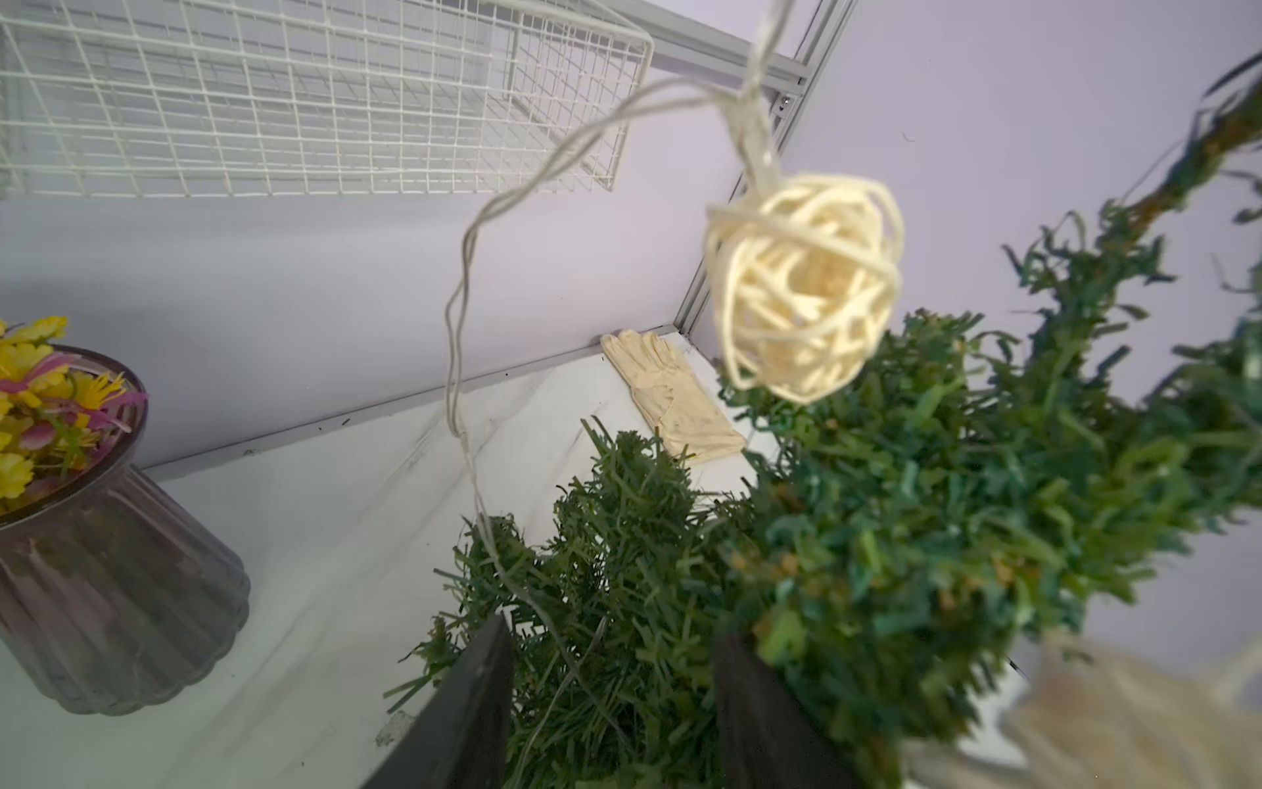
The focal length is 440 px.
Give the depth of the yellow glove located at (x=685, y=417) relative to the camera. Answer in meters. 0.643 m.
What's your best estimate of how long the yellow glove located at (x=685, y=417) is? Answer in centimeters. 23.9 cm.
